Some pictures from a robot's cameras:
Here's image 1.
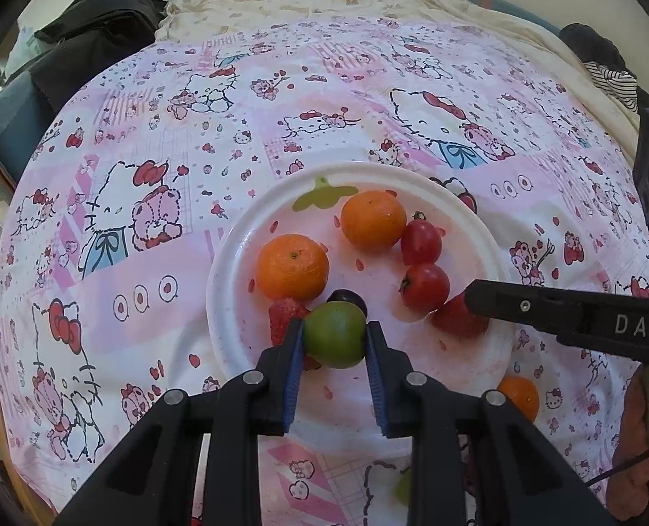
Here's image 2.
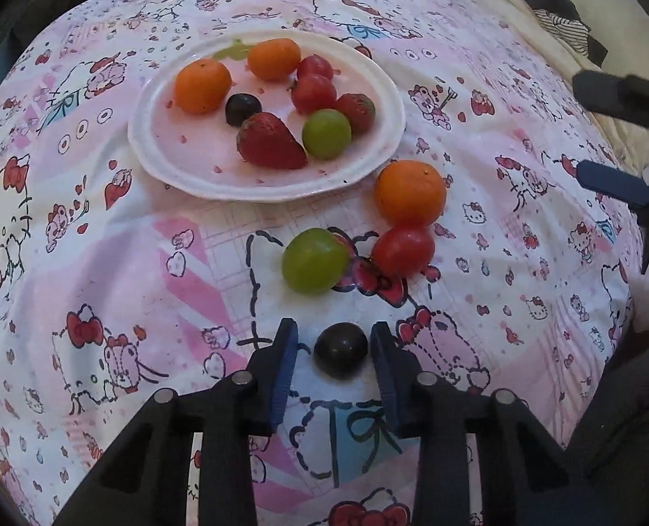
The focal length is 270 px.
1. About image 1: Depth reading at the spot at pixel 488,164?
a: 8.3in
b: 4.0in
a
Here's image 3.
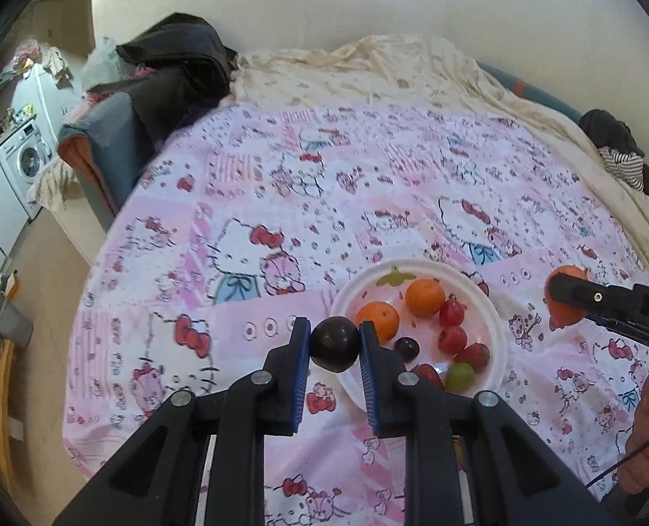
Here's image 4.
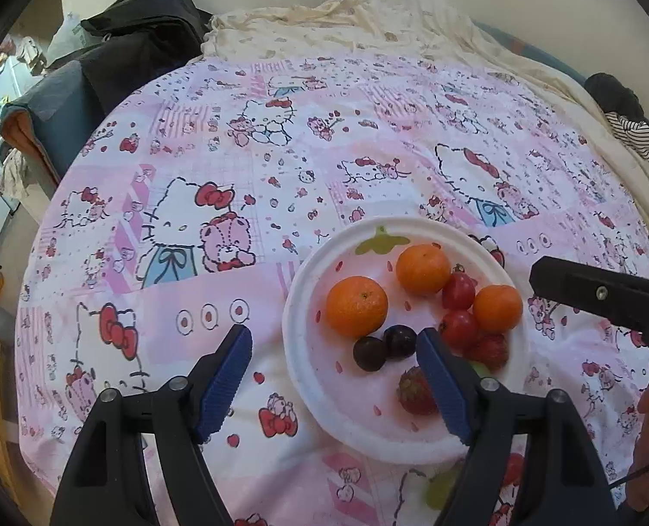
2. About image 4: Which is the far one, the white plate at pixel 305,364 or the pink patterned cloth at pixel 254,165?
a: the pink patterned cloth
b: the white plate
a
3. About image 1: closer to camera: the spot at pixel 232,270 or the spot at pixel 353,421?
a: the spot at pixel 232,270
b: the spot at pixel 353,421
b
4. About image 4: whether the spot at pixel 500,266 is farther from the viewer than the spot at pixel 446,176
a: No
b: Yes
a
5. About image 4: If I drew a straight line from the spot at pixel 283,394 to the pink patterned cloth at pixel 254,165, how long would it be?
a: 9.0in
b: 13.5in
a
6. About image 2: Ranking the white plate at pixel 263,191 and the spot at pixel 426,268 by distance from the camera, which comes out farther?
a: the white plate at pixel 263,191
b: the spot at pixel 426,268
b
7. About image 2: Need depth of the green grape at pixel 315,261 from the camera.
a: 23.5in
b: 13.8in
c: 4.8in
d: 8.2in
c
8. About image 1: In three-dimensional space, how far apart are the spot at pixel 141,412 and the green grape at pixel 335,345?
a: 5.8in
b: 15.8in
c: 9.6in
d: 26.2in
a
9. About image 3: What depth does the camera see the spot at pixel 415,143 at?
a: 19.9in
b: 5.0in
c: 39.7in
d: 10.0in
a
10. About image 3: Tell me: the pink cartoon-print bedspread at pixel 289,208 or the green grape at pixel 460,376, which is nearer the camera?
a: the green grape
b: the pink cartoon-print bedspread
a
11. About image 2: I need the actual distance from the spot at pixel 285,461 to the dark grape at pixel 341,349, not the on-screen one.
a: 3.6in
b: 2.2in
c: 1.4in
b
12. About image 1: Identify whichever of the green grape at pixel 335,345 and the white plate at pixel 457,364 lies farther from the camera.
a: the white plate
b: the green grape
a
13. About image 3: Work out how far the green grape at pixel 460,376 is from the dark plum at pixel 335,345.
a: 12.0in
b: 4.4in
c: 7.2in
c
